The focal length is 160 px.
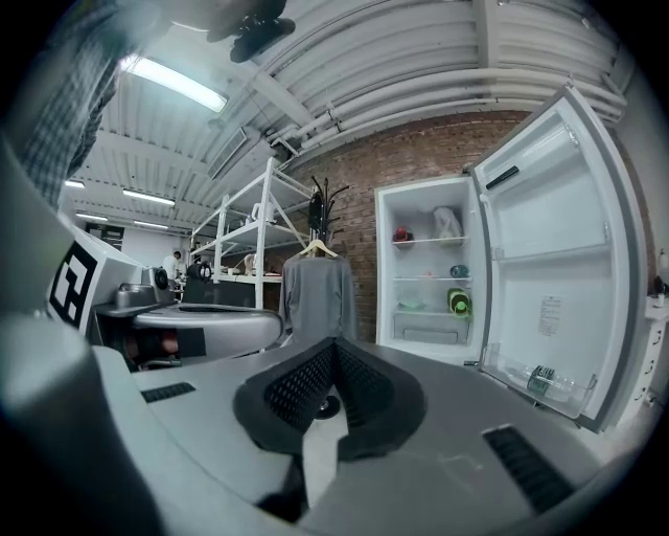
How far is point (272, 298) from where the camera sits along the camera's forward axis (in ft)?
6.301

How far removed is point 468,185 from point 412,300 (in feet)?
2.308

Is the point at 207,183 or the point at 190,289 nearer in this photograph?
the point at 190,289

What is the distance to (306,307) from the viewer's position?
966mm

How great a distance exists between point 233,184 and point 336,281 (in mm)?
2725

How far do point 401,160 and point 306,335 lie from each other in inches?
63.86

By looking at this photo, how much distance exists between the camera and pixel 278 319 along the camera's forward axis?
0.112 meters

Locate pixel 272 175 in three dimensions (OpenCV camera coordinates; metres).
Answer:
(-0.536, -0.763, 1.203)

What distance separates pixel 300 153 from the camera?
169.6 cm

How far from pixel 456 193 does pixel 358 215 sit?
2.954 feet

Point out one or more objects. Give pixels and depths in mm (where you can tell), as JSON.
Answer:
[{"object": "open fridge", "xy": [383, 262], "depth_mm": 720}, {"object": "fridge door", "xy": [554, 283]}, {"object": "grey shirt", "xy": [317, 298], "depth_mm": 950}, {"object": "bottle", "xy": [544, 379]}, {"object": "white rack", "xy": [256, 236]}, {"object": "green container", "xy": [458, 302], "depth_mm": 629}]

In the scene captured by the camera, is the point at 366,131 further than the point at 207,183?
No

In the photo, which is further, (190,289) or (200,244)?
(200,244)

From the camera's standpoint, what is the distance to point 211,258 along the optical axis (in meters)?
2.821

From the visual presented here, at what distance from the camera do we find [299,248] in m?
1.764

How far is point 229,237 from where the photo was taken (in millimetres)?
1419

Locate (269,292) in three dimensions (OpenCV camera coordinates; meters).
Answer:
(-0.858, 0.369, 1.961)

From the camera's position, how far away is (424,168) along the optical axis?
1.114m
